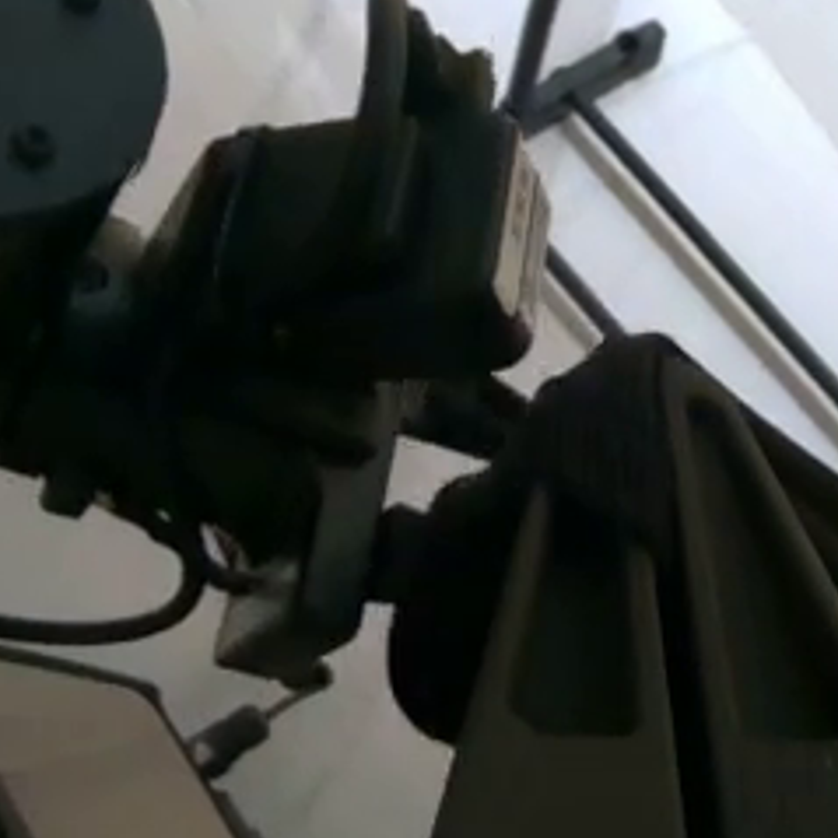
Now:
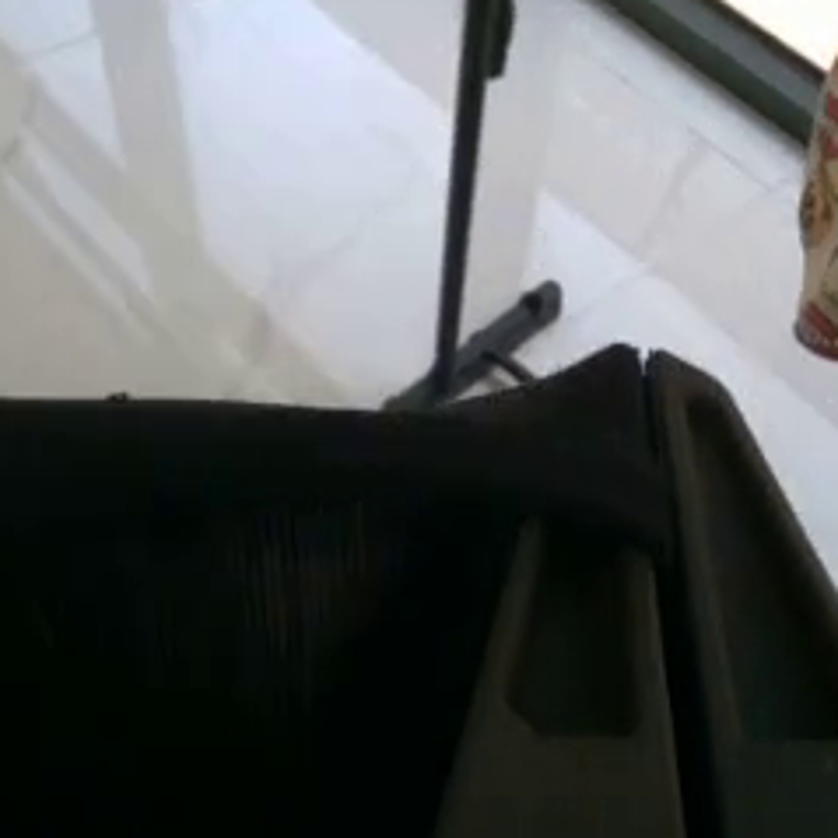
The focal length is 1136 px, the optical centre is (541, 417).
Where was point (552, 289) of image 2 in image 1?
[654, 30]
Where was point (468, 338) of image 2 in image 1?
[549, 74]
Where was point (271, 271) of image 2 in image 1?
out of view
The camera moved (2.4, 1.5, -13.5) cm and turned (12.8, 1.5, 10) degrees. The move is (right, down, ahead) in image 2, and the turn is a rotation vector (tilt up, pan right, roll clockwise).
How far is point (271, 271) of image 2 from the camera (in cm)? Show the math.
Match in image 1: out of view, so can't triangulate
Depth ≈ 127.3 cm
